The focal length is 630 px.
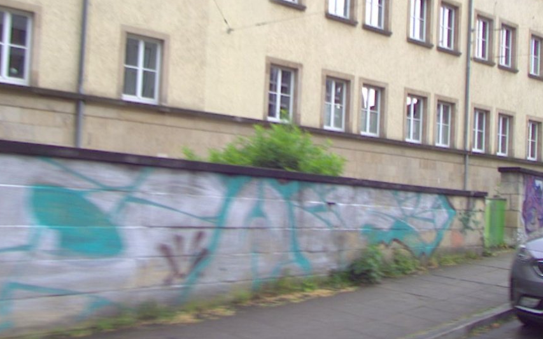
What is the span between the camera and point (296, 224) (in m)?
7.43

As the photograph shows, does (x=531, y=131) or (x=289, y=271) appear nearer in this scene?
(x=289, y=271)

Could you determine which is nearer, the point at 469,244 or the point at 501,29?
the point at 469,244

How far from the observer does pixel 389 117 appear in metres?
23.4

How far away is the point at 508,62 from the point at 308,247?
23392 mm

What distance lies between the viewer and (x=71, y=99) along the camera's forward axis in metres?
15.8

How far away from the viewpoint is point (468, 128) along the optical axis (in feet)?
86.3

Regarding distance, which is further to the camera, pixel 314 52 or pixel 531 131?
pixel 531 131

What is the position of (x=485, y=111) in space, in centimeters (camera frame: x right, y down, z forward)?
(913, -238, 2772)

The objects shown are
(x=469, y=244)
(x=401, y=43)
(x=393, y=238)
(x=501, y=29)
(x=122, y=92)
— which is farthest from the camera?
(x=501, y=29)

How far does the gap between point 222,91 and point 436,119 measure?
398 inches

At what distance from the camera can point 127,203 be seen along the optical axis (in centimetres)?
563

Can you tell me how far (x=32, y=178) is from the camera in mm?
4938

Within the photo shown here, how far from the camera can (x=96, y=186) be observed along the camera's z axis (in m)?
5.40

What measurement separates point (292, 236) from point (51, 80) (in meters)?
10.5

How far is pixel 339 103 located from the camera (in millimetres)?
22385

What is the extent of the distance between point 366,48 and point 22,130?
41.2ft

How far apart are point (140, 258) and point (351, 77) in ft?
57.5

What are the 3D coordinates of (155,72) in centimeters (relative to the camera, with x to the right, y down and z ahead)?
(-332, -267, 1781)

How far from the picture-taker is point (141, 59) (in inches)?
687

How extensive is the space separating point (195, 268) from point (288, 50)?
1503 centimetres

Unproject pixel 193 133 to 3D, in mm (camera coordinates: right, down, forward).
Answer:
(-2286, -986, 18181)

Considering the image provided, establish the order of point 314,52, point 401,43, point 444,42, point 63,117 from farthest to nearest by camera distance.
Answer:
point 444,42
point 401,43
point 314,52
point 63,117
